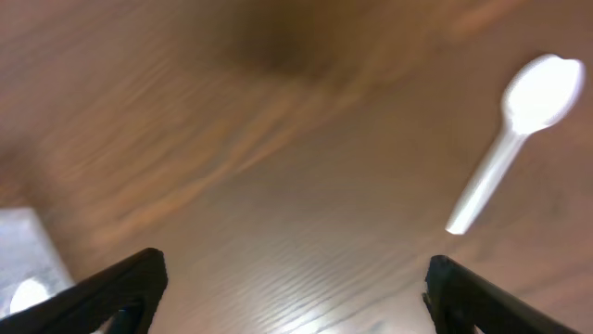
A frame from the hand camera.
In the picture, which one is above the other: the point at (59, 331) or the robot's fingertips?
the robot's fingertips
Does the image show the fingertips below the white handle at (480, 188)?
yes
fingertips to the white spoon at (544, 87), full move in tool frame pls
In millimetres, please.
right: 217, up: 25, forward: 193
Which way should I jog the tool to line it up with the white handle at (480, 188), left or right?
right
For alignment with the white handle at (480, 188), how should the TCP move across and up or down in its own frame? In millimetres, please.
right: 163, down: 56
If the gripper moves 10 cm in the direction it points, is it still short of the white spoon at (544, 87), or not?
yes
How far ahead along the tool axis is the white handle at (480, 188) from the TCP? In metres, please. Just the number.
0.160
